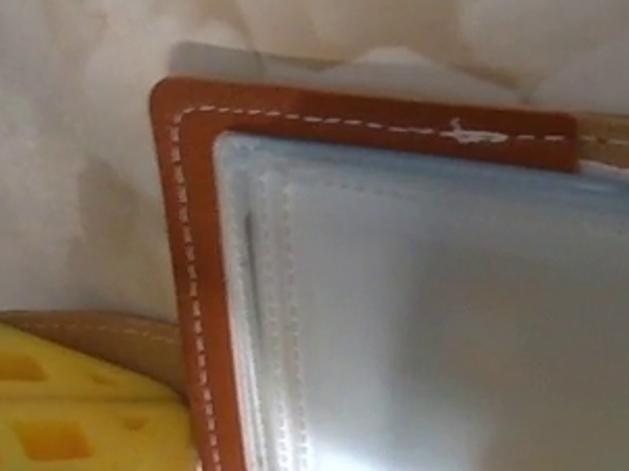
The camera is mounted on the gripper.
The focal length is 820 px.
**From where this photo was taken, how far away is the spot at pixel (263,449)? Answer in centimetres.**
12.1 centimetres, roughly.

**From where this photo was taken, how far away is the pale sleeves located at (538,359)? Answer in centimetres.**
8.5 centimetres, roughly.

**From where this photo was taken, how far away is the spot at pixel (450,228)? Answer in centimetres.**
8.5 centimetres, roughly.

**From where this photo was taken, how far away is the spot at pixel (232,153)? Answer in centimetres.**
10.5 centimetres, roughly.

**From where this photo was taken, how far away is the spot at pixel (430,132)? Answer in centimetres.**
9.2 centimetres, roughly.

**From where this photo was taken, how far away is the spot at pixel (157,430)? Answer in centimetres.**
12.5 centimetres, roughly.

